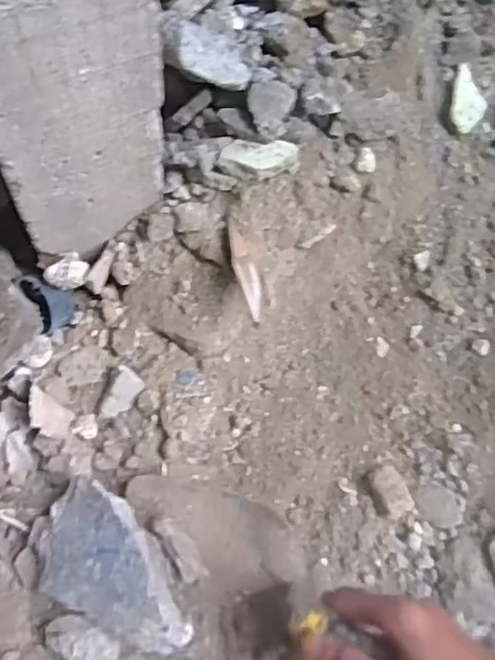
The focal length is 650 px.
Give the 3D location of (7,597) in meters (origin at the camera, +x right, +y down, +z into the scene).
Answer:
(-0.183, 0.198, 0.516)

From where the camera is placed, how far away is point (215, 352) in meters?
0.579

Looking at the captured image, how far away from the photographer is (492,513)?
58.7 cm

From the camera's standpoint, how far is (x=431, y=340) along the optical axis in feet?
2.007

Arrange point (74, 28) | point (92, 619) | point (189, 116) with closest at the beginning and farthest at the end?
1. point (74, 28)
2. point (92, 619)
3. point (189, 116)

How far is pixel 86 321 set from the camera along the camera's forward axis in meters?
0.592

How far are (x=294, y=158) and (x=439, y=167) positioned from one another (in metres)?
0.131

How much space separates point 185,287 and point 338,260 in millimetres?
140

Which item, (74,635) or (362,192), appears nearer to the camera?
(74,635)

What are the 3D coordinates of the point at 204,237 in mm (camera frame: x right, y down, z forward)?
(-37, -79, 550)

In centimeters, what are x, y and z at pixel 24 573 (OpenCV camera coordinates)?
(-17.4, 18.4, 52.7)

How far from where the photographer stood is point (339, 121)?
53.4cm

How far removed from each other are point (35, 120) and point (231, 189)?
191mm

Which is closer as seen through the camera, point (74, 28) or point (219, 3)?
point (74, 28)

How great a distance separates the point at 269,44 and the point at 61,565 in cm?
43.4

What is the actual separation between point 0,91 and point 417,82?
0.352m

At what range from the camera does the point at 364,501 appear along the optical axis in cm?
58.9

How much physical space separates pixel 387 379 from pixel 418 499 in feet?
0.318

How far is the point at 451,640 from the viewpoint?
1.368 ft

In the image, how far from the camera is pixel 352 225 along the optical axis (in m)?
0.586

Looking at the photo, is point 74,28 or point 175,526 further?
point 175,526

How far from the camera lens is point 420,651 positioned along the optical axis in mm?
420

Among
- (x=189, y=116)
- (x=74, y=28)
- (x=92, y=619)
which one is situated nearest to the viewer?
(x=74, y=28)
